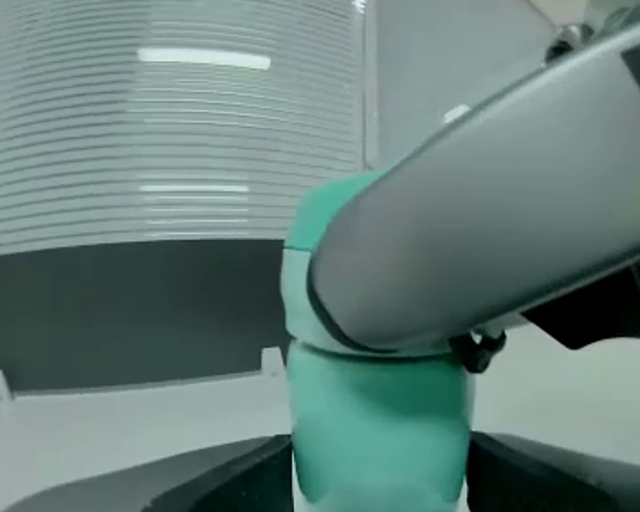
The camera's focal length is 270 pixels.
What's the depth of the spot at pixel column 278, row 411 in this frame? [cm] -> That's 35 centimetres.
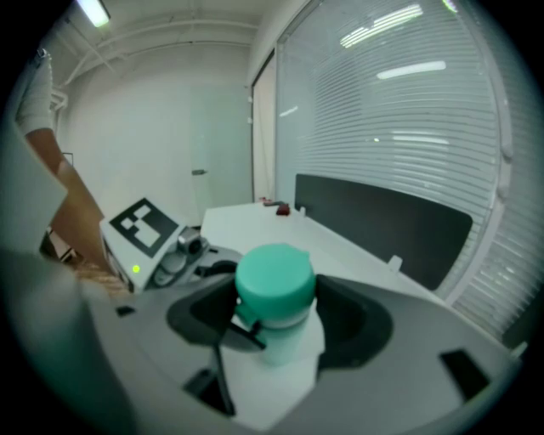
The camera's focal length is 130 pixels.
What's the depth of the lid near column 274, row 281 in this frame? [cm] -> That's 7 centimetres.
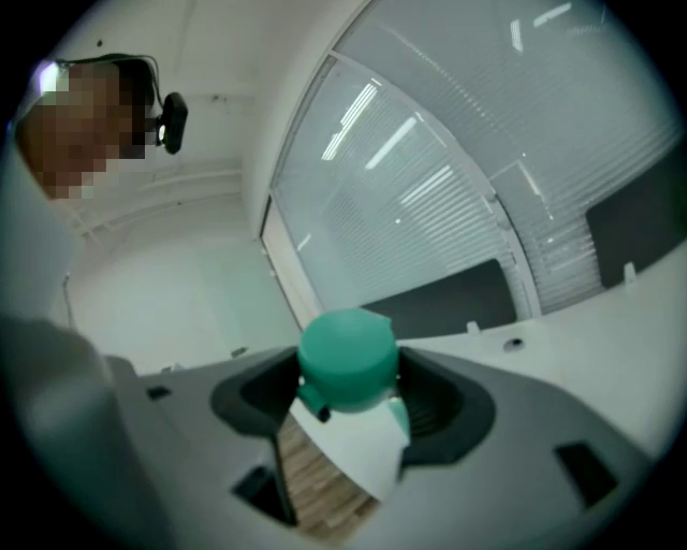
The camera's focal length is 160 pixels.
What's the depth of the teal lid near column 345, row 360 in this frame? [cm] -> That's 7 centimetres.
